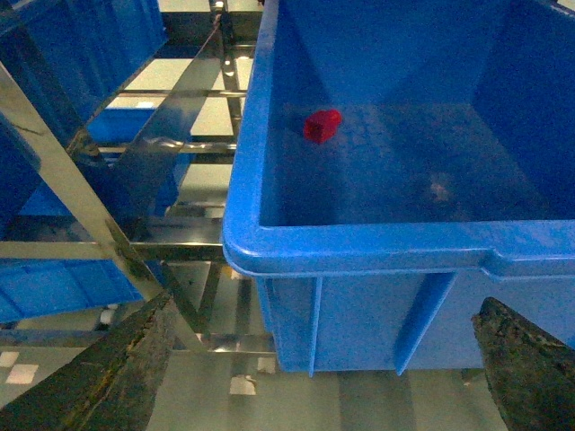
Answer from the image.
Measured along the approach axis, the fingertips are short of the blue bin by 0.06 metres.
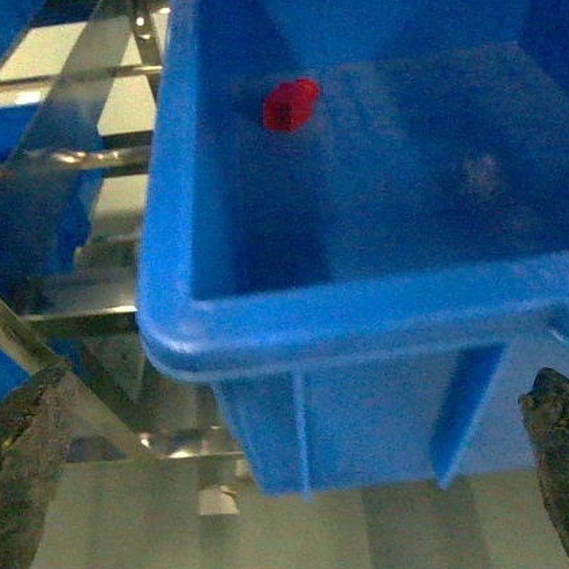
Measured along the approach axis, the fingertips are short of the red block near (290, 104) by 0.44 metres.
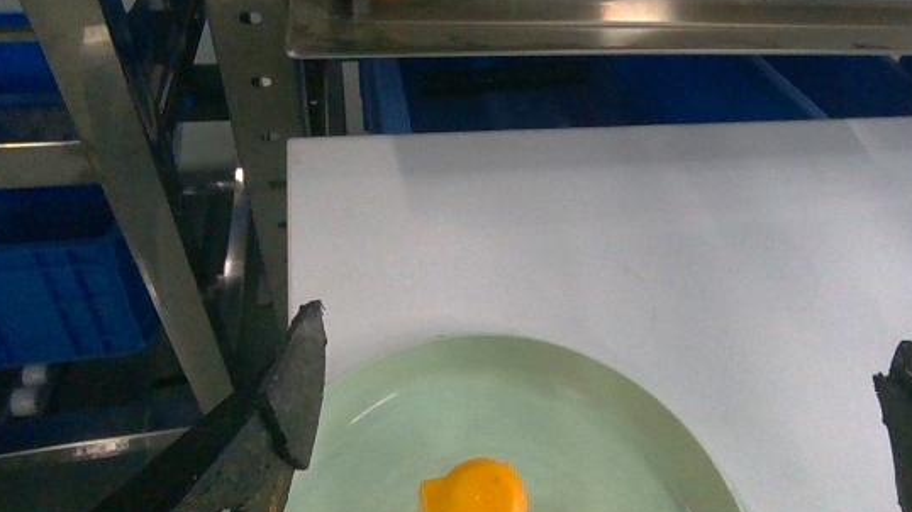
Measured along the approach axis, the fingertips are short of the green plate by 0.10 metres.
